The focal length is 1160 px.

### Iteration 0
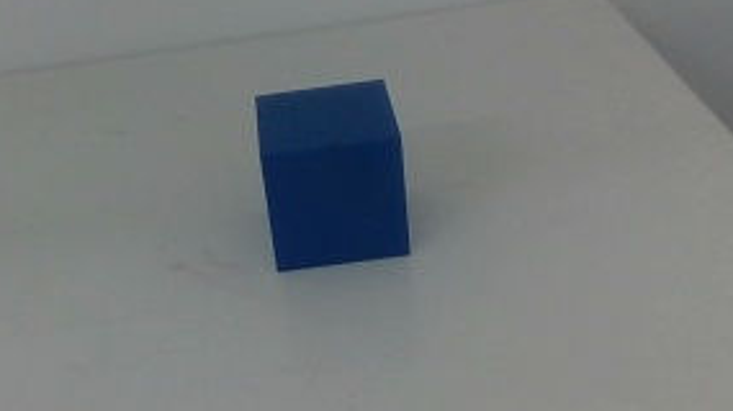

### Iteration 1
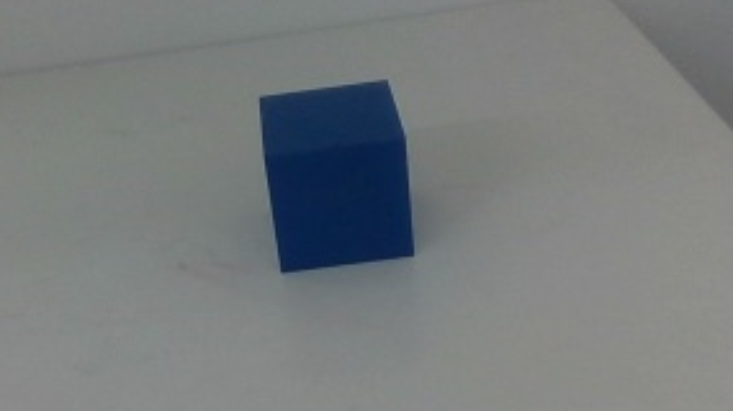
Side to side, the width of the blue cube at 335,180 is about 49 millimetres.
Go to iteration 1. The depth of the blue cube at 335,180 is 415 millimetres.
